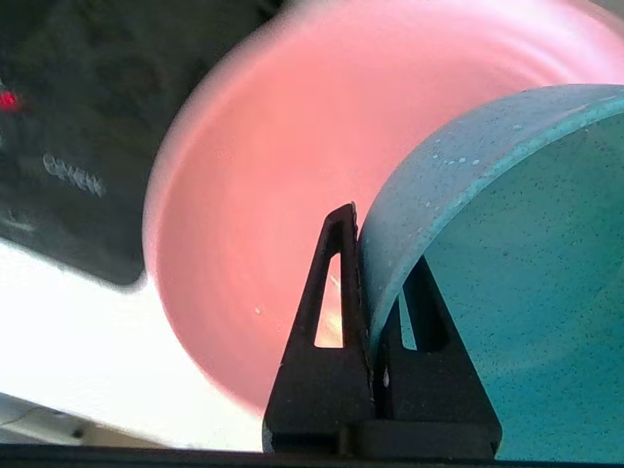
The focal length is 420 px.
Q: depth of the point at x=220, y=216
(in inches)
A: 7.6 in.
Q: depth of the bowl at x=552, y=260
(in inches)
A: 6.6 in.
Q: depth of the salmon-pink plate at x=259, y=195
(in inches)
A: 7.5 in.
